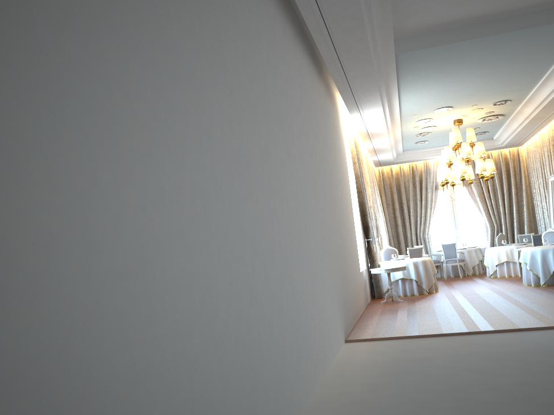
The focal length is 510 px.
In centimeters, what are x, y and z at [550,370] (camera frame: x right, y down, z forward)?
(258, 155, 475)

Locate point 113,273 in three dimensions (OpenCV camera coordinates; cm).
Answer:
(-61, 25, 191)

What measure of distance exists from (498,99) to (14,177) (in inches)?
474

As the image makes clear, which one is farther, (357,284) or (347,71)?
(357,284)

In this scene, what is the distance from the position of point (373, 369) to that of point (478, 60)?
5.98 metres

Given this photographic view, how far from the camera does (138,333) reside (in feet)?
6.61

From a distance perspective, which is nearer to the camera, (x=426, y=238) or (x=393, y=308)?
(x=393, y=308)

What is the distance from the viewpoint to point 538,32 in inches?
309

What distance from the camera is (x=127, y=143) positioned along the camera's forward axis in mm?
2123

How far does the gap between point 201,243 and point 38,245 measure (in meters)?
1.24

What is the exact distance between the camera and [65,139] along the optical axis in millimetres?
1735

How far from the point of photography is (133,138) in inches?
85.8

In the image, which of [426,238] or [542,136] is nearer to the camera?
[542,136]

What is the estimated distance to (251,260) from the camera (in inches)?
139

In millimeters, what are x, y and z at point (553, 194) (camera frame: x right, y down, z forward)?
(7545, -357, 13704)

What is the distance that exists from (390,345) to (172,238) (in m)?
5.07

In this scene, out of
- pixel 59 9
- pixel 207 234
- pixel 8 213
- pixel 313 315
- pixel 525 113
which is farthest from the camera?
pixel 525 113

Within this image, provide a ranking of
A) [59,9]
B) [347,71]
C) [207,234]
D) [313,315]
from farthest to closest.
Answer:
[347,71]
[313,315]
[207,234]
[59,9]

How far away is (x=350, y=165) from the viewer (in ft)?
40.1

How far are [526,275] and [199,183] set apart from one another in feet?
35.3

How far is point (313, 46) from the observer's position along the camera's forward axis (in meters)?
8.09

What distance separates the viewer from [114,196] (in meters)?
1.98

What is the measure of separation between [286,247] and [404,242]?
46.9 ft
